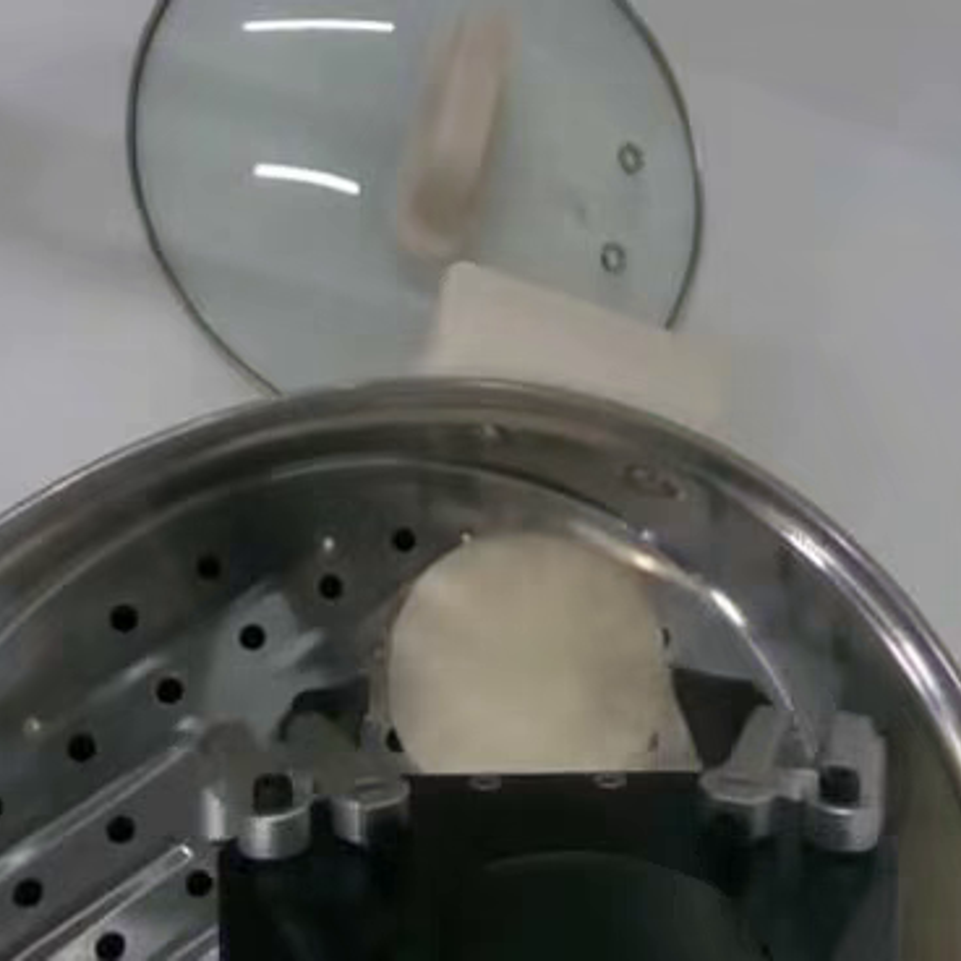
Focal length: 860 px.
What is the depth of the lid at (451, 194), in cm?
43.2
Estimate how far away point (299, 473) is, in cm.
23.0
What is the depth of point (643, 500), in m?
0.243
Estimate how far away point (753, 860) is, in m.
0.146
